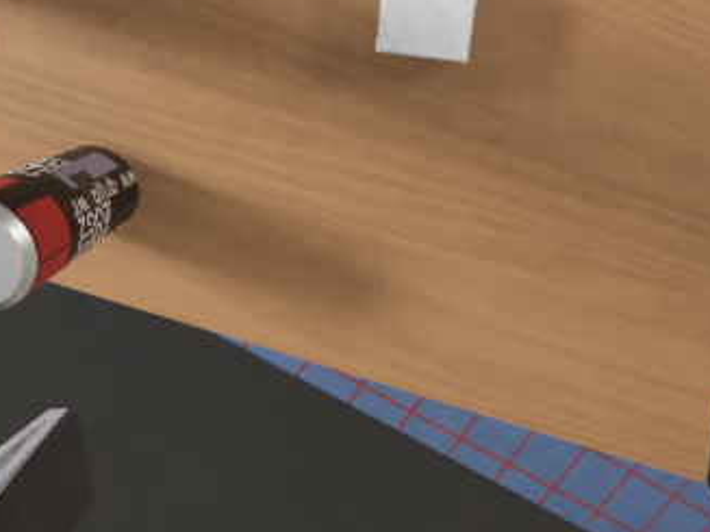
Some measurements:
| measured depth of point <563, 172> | 39cm |
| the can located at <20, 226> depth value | 28cm |
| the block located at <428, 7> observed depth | 32cm |
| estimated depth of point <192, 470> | 145cm |
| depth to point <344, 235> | 41cm |
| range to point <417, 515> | 148cm |
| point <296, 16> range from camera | 37cm |
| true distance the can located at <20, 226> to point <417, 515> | 136cm |
